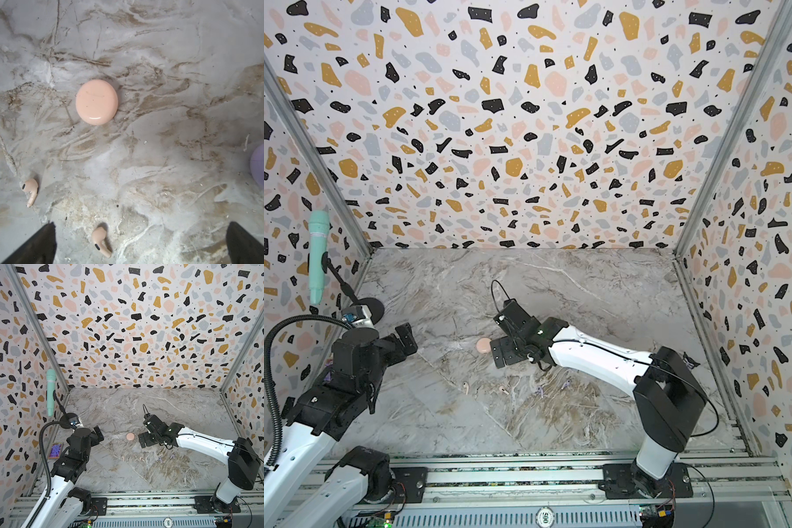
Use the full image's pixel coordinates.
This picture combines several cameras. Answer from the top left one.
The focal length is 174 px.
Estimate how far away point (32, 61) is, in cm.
23.2
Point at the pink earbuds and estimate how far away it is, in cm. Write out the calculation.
Location: (31, 190)
Endpoints: (28, 179), (34, 201)
Size in the image = sqrt((34 - 28)**2 + (201 - 179)**2) = 23 px
Actual size ~ 2.7 cm
Distance from the camera = focal length * actual size / size in the image = 174 * 2.7 / 23 = 20.4 cm
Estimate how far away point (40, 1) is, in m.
0.237
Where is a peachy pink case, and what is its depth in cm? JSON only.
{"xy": [96, 102], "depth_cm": 19.5}
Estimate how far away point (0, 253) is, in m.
0.217
